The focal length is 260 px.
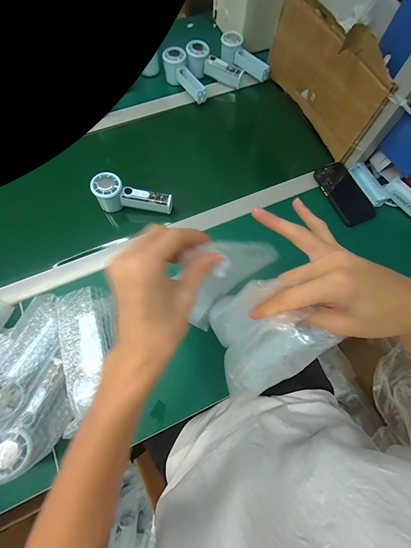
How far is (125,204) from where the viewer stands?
521 mm

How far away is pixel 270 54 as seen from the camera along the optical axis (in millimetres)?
656

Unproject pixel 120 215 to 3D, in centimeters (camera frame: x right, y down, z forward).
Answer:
(-18.4, -12.8, 56.1)

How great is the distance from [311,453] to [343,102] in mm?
614

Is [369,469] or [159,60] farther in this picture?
[159,60]

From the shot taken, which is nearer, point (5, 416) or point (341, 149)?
point (5, 416)

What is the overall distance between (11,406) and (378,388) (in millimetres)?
914

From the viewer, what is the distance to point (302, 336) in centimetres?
24.6

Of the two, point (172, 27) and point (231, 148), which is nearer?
point (231, 148)

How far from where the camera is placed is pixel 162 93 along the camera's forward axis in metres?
0.68

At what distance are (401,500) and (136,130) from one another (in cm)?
80.9

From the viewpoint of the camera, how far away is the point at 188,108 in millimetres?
642

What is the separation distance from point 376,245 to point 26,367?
65.6 centimetres

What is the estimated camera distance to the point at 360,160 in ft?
1.83

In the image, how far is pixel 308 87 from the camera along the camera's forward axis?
1.930 ft

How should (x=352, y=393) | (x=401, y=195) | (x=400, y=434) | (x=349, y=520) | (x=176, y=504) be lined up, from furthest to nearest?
(x=352, y=393)
(x=400, y=434)
(x=401, y=195)
(x=176, y=504)
(x=349, y=520)

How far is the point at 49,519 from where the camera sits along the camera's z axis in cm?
20.9

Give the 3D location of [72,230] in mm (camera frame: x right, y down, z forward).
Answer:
(-407, -134, 791)

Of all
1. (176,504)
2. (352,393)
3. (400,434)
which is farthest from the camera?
(352,393)

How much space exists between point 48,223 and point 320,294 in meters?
0.78

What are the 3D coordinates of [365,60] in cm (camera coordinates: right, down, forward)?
(27.3, -36.3, 43.9)

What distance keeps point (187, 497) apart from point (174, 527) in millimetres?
41

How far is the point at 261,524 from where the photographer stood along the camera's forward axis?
22.7cm
